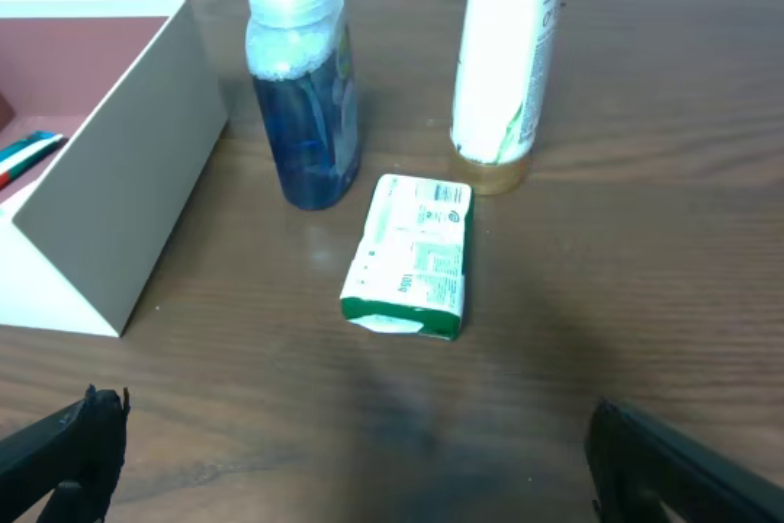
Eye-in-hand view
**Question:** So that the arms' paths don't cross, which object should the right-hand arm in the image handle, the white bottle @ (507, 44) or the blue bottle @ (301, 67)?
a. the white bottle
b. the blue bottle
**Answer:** a

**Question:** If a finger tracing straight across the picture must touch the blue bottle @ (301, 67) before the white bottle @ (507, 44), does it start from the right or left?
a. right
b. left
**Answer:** b

